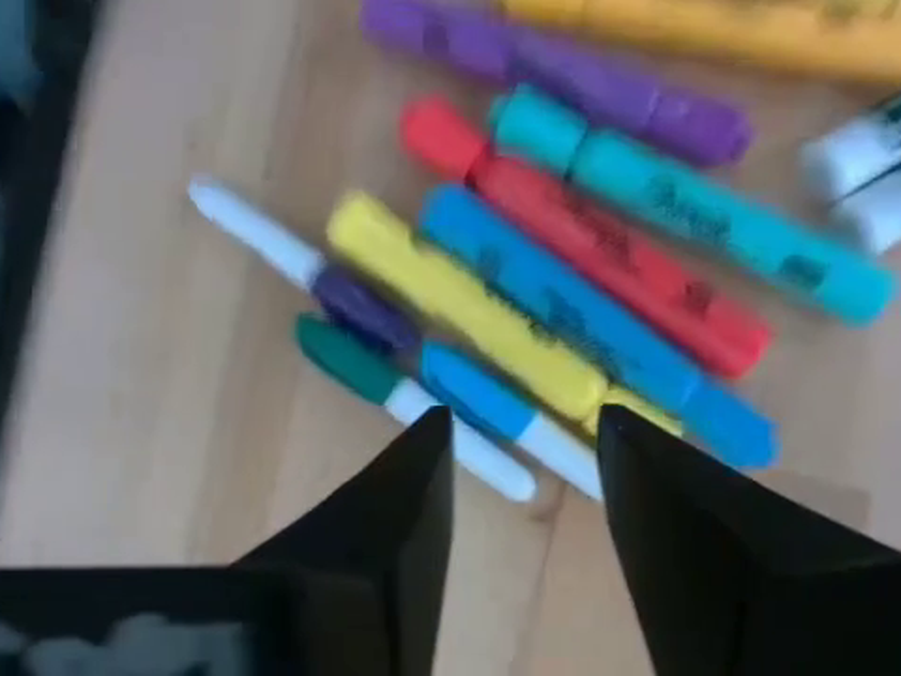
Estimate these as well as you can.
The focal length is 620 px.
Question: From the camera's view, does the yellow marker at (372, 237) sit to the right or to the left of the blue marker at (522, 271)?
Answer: left

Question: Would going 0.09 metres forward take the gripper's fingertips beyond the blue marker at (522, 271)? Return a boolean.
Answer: true

